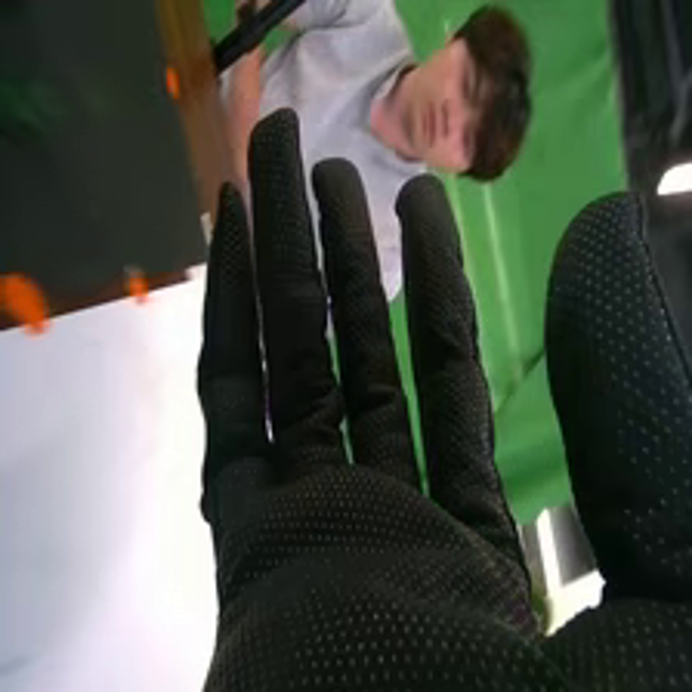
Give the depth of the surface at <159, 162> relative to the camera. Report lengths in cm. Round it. It's roughly 34 centimeters from the lens.
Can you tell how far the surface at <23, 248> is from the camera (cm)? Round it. Close to 20 centimeters.
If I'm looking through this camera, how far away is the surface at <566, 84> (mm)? The surface at <566, 84> sits about 1256 millimeters away.
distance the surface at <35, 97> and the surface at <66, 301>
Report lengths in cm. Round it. Approximately 8 centimeters.
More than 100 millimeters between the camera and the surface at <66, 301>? yes
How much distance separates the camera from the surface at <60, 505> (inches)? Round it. Roughly 8 inches.
